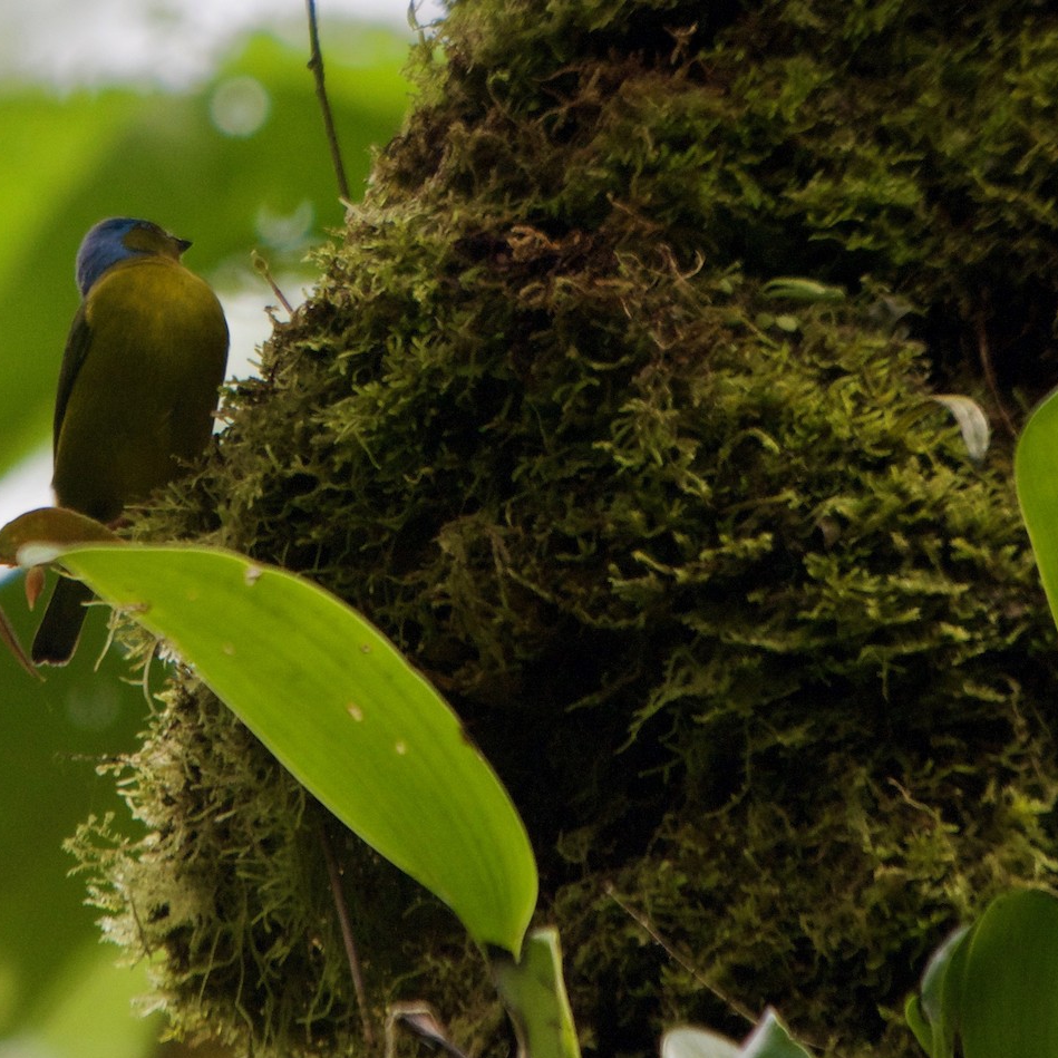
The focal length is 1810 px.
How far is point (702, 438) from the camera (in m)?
0.456
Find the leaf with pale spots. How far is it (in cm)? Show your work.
Location: (336, 720)
Opposite edges: (83, 547), (533, 896)
Span in pixels = √((533 - 83)² + (896 - 547)²) = 569 px
Physical span ≈ 12.0 cm
Depth = focal length × physical span / span in pixels = 1810 × 12.0 / 569 = 38.2 cm
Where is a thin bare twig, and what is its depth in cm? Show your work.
Location: (347, 937)
Opposite edges: (320, 822), (370, 1046)
Span in pixels = √((370 - 320)² + (1046 - 822)²) = 230 px
Physical span ≈ 5.9 cm
Depth = focal length × physical span / span in pixels = 1810 × 5.9 / 230 = 46.4 cm
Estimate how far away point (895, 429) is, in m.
0.449
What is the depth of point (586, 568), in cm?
46.0
